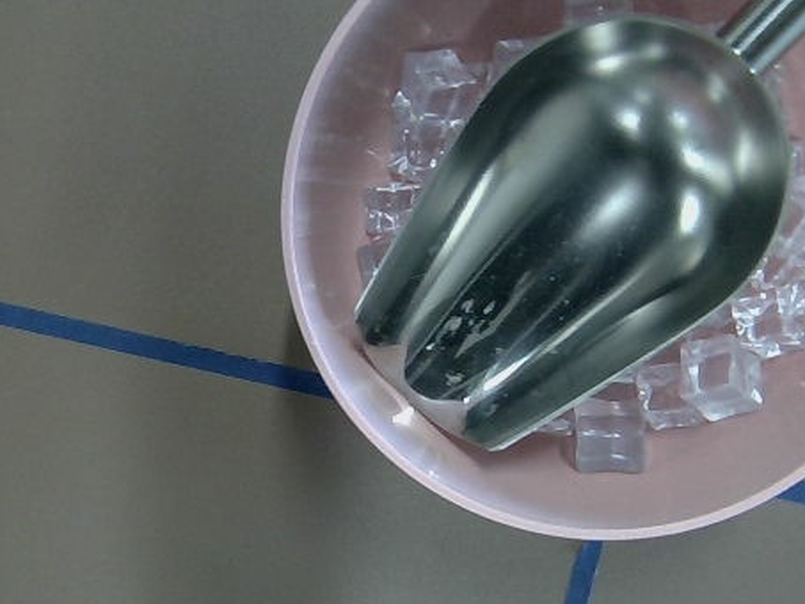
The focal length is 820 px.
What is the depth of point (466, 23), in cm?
29.1
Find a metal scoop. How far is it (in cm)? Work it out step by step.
Pixel: (599, 206)
Endpoints: (491, 91), (754, 266)
Size in pixels = sqrt((754 - 491)^2 + (266 - 91)^2) = 316 px
Actual size ≈ 9.5 cm
Distance from the camera = focal length * actual size / size in pixels = 820 * 9.5 / 316 = 24.7 cm
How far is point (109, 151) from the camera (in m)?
0.35
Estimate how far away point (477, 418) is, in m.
0.29
